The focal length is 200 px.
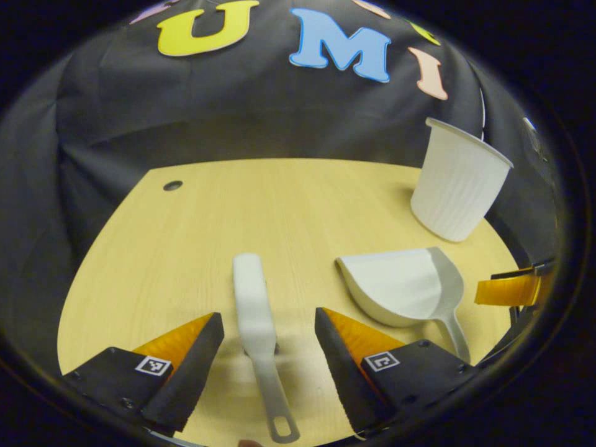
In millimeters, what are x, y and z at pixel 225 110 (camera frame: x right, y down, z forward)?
(-163, -319, 389)

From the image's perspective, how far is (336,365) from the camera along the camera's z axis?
79 mm

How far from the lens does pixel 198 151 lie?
1.554 feet

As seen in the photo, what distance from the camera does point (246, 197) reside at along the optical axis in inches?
16.67

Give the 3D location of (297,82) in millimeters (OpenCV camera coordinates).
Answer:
(18, -378, 361)

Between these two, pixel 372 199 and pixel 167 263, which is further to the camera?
pixel 372 199

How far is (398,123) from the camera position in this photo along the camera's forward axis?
18.33 inches

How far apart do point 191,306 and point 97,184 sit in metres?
0.59

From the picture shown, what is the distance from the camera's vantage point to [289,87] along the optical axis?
0.37m

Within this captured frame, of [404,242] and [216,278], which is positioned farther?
[404,242]

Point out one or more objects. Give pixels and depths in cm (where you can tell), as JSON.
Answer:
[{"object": "small white plastic broom", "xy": [255, 311]}, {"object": "light wooden bench", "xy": [216, 217], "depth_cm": 36.9}]

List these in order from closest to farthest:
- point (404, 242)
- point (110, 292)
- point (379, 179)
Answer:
point (110, 292) → point (404, 242) → point (379, 179)

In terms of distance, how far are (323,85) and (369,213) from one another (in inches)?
14.44

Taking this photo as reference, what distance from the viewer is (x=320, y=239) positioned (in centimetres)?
35.2

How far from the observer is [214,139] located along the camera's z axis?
0.45 metres

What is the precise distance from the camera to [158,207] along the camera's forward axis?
0.38m

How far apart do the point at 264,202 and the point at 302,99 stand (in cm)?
30.9

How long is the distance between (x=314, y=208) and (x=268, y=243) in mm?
139
